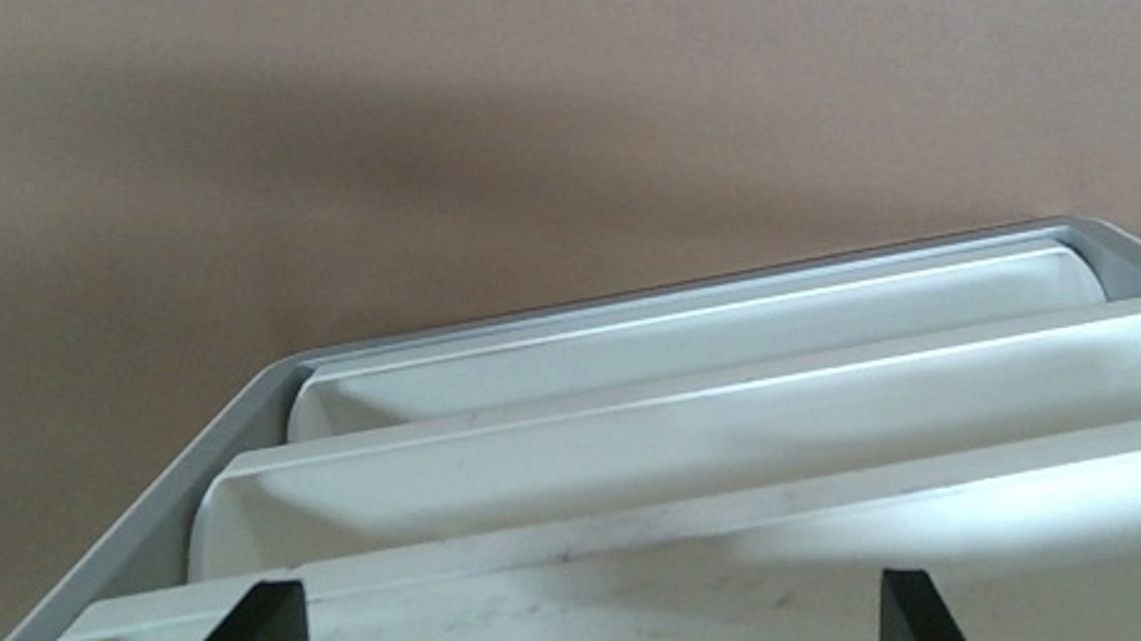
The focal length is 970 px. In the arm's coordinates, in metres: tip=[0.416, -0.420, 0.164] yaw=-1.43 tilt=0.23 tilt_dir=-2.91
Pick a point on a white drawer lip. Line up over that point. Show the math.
White drawer lip: at (679, 529)
Going straight down, the gripper lands at: (603, 527)
Error right in the picture ≈ 0.014 m
Error up in the picture ≈ -0.001 m
Picture right, in the arm's axes = (cos(yaw), sin(yaw)) = (cos(-1.43), sin(-1.43)) = (0.140, -0.990)
Picture up, in the arm's axes = (-sin(yaw), cos(yaw)) = (0.990, 0.140)
Move = error right × picture right + error up × picture up = 0.014 × (0.140, -0.990) + (-0.001) × (0.990, 0.140) = (0.001, -0.014) m
New position = tip + move = (0.416, -0.420) + (0.001, -0.014) = (0.417, -0.434) m
Length of the move = √(0.001² + (-0.014)²) = 0.014 m
Lined up before moving (within 0.02 m)? 0.014 < 0.02, so yes
